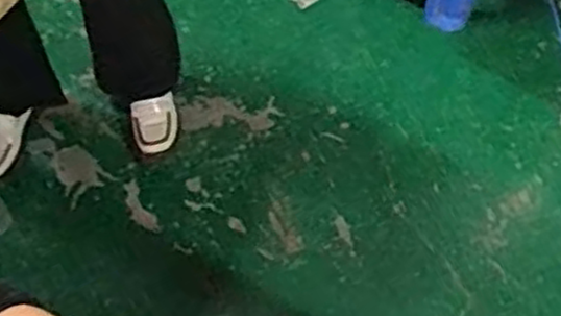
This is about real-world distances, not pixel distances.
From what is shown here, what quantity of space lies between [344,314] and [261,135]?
1.340ft

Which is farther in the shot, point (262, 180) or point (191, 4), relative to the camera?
point (191, 4)

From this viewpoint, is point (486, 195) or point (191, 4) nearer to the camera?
point (486, 195)

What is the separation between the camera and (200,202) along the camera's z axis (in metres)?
1.574

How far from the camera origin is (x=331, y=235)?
1.528 metres

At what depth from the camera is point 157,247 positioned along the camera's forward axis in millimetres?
1535

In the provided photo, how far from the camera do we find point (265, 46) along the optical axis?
1.759 metres

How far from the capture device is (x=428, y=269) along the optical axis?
152.2 centimetres

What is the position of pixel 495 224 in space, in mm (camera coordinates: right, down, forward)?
(439, 136, 1574)

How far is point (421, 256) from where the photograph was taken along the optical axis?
1529mm

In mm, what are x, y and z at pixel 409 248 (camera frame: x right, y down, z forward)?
(254, 179, 1537)

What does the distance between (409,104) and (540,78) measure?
32.1 centimetres

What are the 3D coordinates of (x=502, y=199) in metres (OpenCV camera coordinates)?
(0.462, 0.087, 1.609)

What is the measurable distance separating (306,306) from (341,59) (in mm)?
565

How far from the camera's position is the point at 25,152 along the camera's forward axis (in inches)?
63.05

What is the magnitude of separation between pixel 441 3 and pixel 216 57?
0.525 meters

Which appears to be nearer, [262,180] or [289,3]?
[262,180]

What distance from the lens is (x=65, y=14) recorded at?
1.744 metres

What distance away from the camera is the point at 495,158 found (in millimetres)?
1655

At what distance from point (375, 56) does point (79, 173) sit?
0.685m

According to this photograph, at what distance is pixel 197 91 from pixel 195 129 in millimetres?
92
